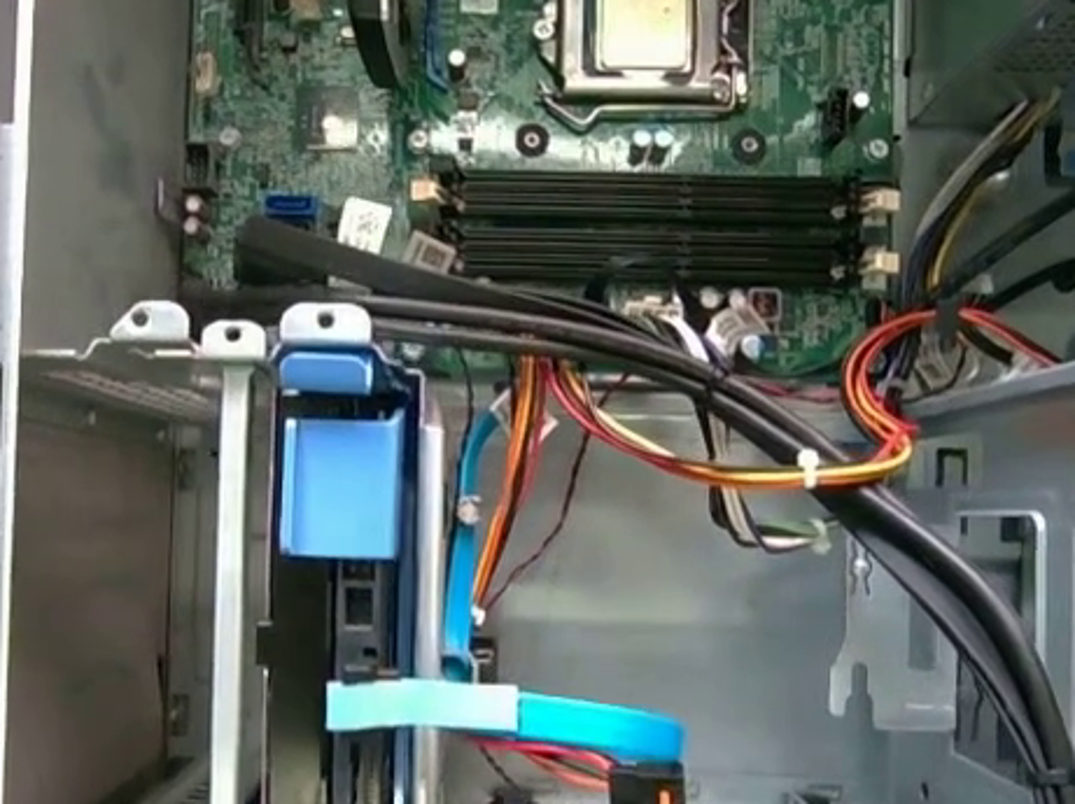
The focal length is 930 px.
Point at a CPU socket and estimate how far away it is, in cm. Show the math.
Position in the image: (637, 36)
Endpoints: (540, 43), (747, 40)
Size in pixels = √((747 - 540)² + (43 - 40)²) = 207 px
Actual size ≈ 7.1 cm
Depth = focal length · actual size / size in pixels = 930 · 7.1 / 207 = 31.9 cm
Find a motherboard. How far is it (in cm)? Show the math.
Position in the image: (616, 108)
Endpoints: (187, 147), (891, 147)
Size in pixels = 891 - 187 = 704 px
Actual size ≈ 24.1 cm
Depth = focal length · actual size / size in pixels = 930 · 24.1 / 704 = 31.8 cm
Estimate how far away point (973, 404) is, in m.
0.26
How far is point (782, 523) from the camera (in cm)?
28.8
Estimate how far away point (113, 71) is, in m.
0.26
